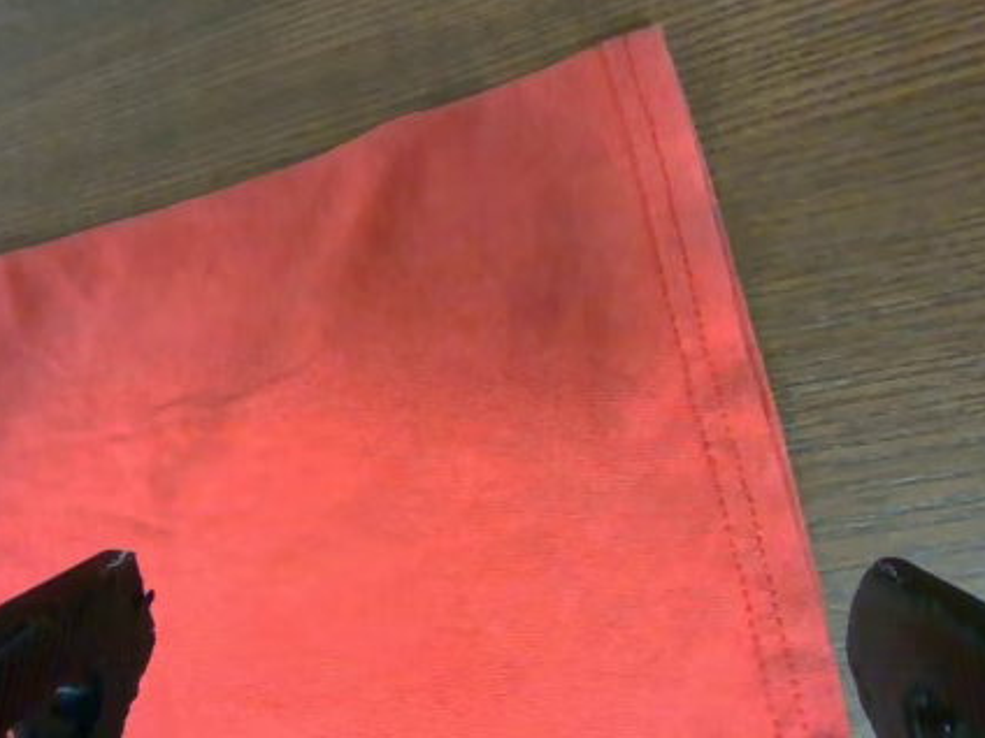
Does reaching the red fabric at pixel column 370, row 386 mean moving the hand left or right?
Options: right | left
left

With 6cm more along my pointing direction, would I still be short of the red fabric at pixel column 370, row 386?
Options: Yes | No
Yes

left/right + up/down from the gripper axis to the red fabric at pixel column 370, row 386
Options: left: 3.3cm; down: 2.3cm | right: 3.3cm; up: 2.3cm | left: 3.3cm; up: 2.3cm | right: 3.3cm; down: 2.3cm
left: 3.3cm; down: 2.3cm

